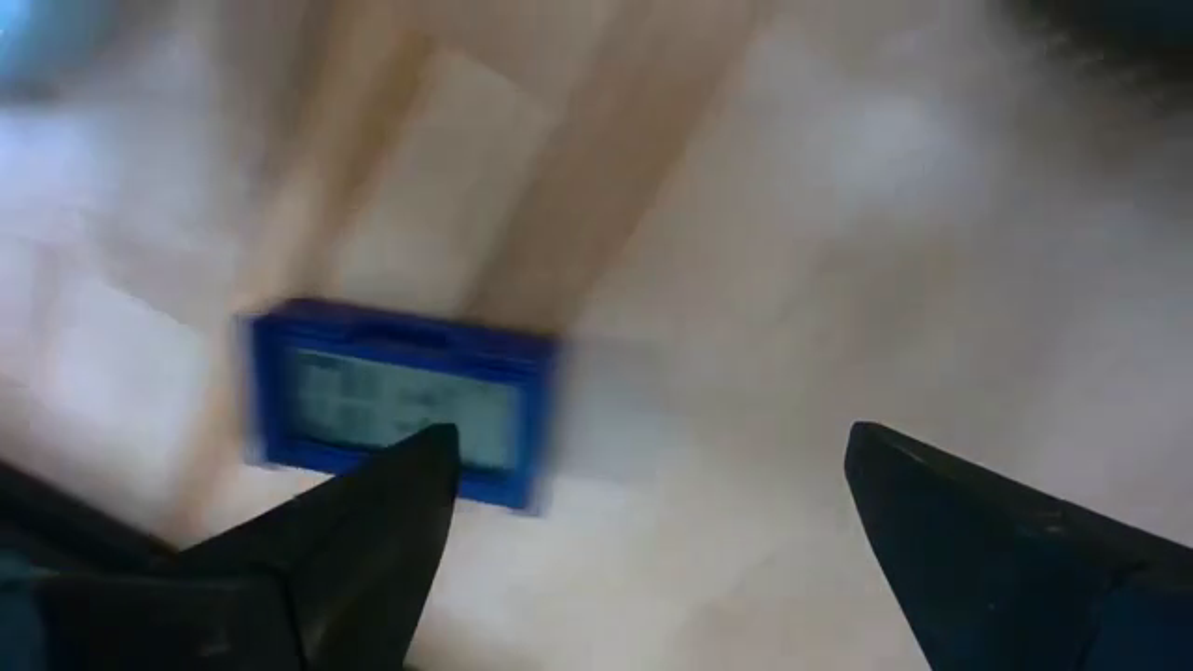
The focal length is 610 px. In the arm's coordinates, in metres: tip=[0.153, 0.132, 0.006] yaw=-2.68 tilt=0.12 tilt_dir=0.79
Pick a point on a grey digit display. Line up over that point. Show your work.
Grey digit display: pixel (366, 401)
Going straight down, the gripper lands at: (660, 398)
Error right in the picture ≈ -0.058 m
Error up in the picture ≈ 0.002 m
Picture right, in the arm's axes = (cos(yaw), sin(yaw)) = (cos(-2.68), sin(-2.68)) = (-0.895, -0.445)
Picture up, in the arm's axes = (-sin(yaw), cos(yaw)) = (0.445, -0.895)
Move = error right · picture right + error up · picture up = -0.058 · (-0.895, -0.445) + 0.002 · (0.445, -0.895) = (0.053, 0.024) m
Target = tip + move = (0.153, 0.132) + (0.053, 0.024) = (0.206, 0.156) m
Distance to move = √(0.053² + 0.024²) = 0.058 m
Lined up already (within 0.02 m)? 0.058 ≥ 0.02, so no
